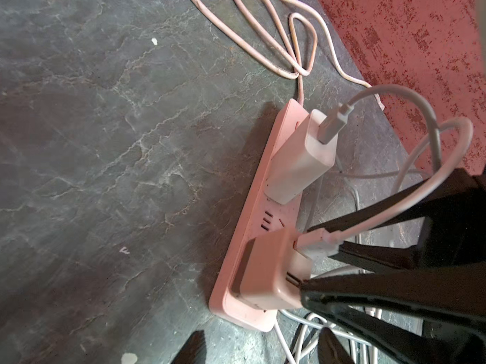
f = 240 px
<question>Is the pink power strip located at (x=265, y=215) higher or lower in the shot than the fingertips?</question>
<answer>The pink power strip located at (x=265, y=215) is higher in the shot.</answer>
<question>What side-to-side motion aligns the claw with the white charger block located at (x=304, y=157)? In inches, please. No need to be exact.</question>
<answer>1 in right to line up with the white charger block located at (x=304, y=157).</answer>
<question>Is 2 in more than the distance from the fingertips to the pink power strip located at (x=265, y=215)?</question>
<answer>no</answer>
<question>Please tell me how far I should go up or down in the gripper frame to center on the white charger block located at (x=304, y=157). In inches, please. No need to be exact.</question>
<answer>The up/down move of the end effector in its own frame that lines it up with the white charger block located at (x=304, y=157) is 2 in up.</answer>
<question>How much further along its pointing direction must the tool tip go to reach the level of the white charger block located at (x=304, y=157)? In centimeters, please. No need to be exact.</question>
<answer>9 cm in the pointing direction.</answer>
